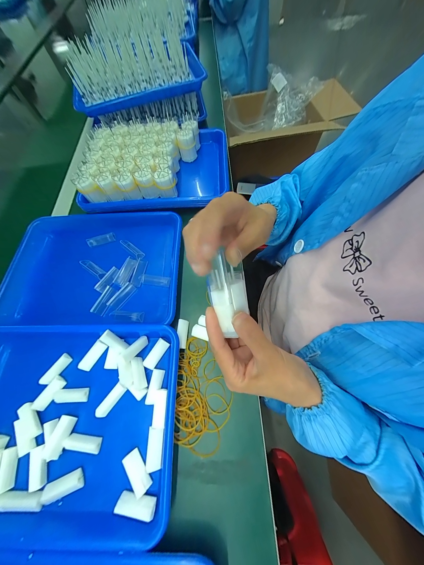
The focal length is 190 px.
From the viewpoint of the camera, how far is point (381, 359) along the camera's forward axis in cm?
16.7

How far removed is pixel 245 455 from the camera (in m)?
0.254

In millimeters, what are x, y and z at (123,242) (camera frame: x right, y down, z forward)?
(-183, -82, 385)

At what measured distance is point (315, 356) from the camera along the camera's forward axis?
0.238m

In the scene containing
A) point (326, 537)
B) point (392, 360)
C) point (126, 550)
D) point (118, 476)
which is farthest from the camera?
point (326, 537)

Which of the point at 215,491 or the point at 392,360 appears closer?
the point at 392,360

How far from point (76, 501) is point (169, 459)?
129 mm

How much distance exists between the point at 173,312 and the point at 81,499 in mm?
261

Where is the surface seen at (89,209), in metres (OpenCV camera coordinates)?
(-0.267, -0.158, 0.406)

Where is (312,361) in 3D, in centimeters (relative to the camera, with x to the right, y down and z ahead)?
(13.0, 10.3, 24.3)

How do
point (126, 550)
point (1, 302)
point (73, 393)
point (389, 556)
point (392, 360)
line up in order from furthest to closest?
point (389, 556)
point (1, 302)
point (73, 393)
point (126, 550)
point (392, 360)

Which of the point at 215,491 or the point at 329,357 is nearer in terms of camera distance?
the point at 329,357

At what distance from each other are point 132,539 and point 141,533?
0.010 meters

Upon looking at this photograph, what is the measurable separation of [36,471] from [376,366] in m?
0.427

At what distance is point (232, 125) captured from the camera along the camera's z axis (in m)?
0.941

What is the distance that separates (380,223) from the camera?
18.5 centimetres

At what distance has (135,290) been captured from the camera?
1.163 feet

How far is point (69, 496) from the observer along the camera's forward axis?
24.2 centimetres

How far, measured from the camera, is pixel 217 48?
0.907 metres

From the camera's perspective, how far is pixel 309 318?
0.252 metres

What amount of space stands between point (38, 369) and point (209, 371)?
28.0cm

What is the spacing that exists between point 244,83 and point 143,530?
1663 mm

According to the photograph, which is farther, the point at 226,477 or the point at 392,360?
the point at 226,477
